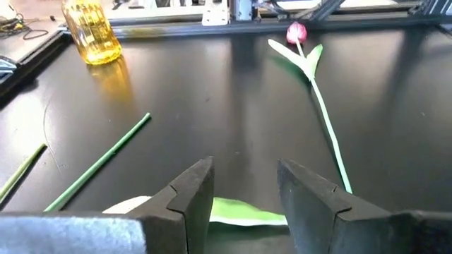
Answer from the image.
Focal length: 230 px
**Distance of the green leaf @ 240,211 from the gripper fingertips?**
About 7.4 cm.

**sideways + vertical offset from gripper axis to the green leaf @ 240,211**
Left by 0.1 cm; down by 6.0 cm.

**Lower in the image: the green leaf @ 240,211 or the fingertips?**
The green leaf @ 240,211.

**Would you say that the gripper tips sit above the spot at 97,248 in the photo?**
Yes.

